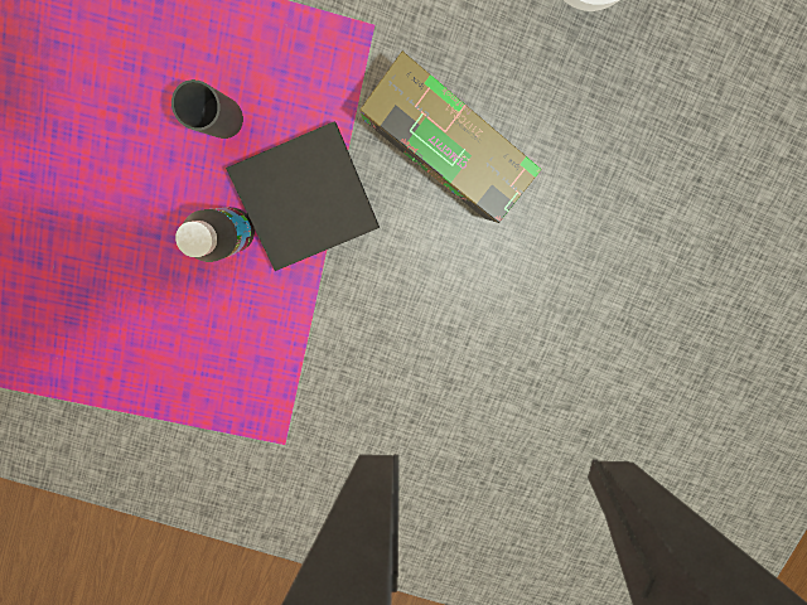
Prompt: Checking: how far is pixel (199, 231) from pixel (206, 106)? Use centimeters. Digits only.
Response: 15

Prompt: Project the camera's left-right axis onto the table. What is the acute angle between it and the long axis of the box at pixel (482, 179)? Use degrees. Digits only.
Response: 38

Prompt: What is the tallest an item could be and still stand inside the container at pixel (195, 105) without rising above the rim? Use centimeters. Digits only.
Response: 7

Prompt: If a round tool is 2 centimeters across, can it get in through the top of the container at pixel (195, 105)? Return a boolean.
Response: True

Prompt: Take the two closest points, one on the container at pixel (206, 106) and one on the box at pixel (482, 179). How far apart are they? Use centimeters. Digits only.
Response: 12

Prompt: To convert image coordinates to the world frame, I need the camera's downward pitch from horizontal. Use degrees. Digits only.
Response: 77

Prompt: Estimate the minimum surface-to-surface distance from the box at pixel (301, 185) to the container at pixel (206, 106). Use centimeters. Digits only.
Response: 3

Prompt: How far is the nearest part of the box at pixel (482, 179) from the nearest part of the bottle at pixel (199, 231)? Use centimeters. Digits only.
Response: 15

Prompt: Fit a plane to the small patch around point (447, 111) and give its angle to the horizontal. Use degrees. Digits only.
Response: 0

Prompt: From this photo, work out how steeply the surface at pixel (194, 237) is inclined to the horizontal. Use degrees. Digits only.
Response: 0

